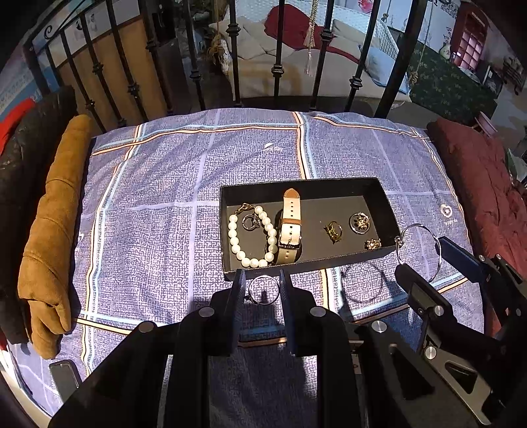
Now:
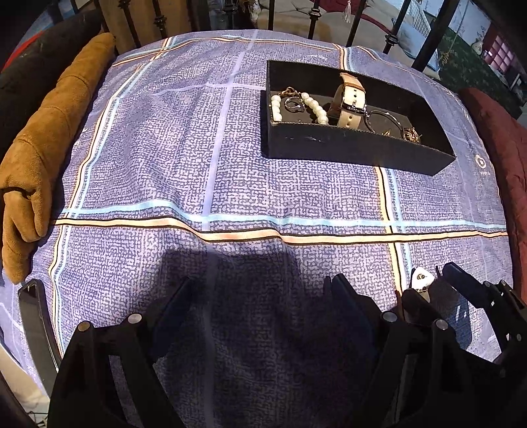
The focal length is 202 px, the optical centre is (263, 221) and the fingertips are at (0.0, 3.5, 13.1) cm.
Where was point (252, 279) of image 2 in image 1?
[226, 369]
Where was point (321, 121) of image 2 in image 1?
[270, 244]
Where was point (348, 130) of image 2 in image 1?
[285, 266]
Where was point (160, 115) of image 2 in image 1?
[142, 241]
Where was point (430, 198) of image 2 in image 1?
[378, 282]
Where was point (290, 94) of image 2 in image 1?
[246, 209]
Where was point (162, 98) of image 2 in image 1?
[141, 215]
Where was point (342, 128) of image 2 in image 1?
[279, 266]
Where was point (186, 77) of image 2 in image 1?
[158, 190]
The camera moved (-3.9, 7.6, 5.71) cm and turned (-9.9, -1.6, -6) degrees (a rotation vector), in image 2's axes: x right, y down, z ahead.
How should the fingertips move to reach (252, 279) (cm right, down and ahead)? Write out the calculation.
Same point in image 1: (226, 369)
Lens distortion: too large to triangulate
Depth ~ 12.4 cm
Right of the camera = (x - centre x) * depth / focal length = (252 - 263) * 12.4 / 202 = -0.7 cm
Down from the camera = (y - centre y) * depth / focal length = (279 - 221) * 12.4 / 202 = 3.6 cm
Offset = (right, down, depth) - fingertips = (-0.7, 3.6, 12.4) - (0.0, 3.5, 13.1) = (-0.7, 0.1, -0.7) cm
If I closed now, would that point be between the fingertips? yes
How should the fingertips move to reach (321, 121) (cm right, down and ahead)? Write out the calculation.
Same point in image 1: (270, 244)
Lens distortion: too large to triangulate
Depth ~ 15.9 cm
Right of the camera ~ 5.1 cm
Down from the camera ~ -8.9 cm
Offset = (right, down, depth) - fingertips = (5.1, -8.9, 15.9) - (0.0, 3.5, 13.1) = (5.1, -12.4, 2.8) cm
If I closed now, would that point be between the fingertips? no
